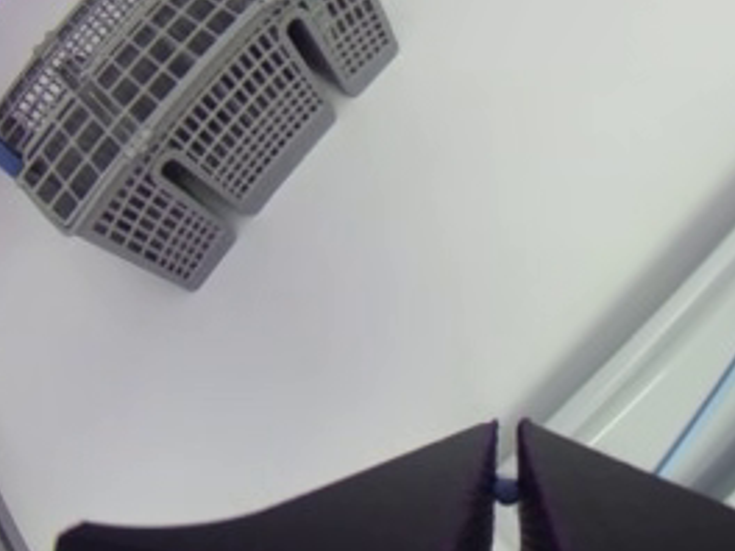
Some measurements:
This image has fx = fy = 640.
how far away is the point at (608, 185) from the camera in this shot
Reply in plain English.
The depth is 0.330 m.
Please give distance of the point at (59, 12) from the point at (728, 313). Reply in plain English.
The distance is about 0.661 m.
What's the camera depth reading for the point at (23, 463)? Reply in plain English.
Somewhere near 0.418 m.
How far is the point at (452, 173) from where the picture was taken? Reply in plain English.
Close to 0.363 m.
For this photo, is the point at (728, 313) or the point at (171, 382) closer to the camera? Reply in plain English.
The point at (728, 313) is closer.
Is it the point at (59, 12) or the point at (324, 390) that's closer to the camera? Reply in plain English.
The point at (324, 390) is closest.
